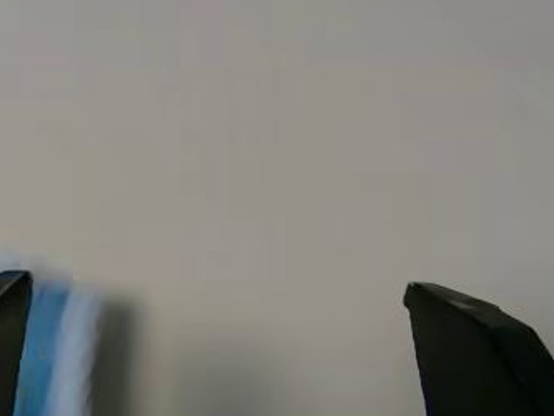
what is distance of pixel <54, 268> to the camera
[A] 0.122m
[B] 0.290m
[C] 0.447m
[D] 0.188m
[D] 0.188m
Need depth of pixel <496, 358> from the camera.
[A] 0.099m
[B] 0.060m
[A] 0.099m
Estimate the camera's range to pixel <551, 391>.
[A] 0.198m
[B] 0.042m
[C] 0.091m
[C] 0.091m
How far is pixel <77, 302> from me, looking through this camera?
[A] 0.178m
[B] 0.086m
[A] 0.178m
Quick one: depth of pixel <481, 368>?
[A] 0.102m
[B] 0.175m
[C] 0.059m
[A] 0.102m
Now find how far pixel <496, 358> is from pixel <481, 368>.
0.004m
